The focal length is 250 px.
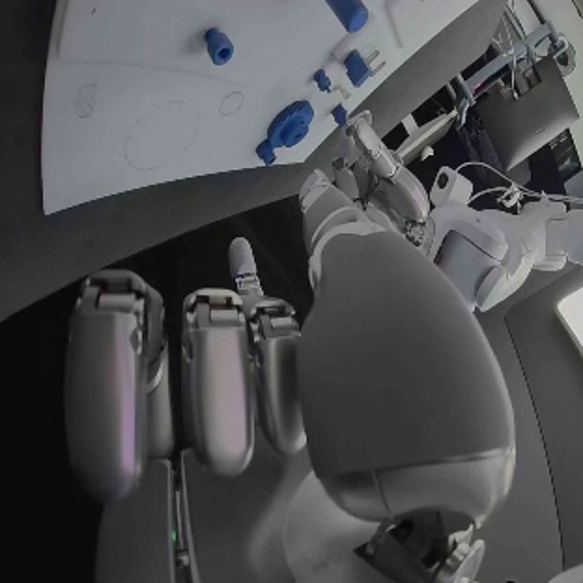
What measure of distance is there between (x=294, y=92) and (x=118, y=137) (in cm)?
17.1

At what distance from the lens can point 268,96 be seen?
0.21m

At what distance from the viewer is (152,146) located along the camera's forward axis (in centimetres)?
16.5

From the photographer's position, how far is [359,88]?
293 millimetres

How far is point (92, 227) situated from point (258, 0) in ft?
0.69

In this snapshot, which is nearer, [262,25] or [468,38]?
[262,25]

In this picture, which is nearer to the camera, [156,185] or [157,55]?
[157,55]

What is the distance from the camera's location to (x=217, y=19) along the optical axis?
0.320ft

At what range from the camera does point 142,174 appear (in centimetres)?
18.3

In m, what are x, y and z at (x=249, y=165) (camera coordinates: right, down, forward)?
(-0.056, -0.131, 0.311)

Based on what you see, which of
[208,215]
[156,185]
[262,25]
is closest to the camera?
[262,25]

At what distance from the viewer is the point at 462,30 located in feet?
0.90

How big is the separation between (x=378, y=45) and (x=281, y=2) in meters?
0.16

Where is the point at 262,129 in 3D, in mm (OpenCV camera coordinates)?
(-33, -142, 253)

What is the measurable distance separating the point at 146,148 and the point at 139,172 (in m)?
0.02

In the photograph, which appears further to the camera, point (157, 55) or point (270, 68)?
point (270, 68)

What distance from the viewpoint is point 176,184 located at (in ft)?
0.80

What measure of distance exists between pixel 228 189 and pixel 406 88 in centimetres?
38.3

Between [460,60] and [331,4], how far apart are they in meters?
0.55

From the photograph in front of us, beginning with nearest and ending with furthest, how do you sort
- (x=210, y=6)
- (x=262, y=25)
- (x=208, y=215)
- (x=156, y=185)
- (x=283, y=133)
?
(x=210, y=6)
(x=262, y=25)
(x=156, y=185)
(x=283, y=133)
(x=208, y=215)

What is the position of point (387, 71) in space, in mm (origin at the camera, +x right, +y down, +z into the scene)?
(132, -246, 281)

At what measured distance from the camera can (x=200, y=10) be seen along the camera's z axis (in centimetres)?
8.7

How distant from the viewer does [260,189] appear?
431mm
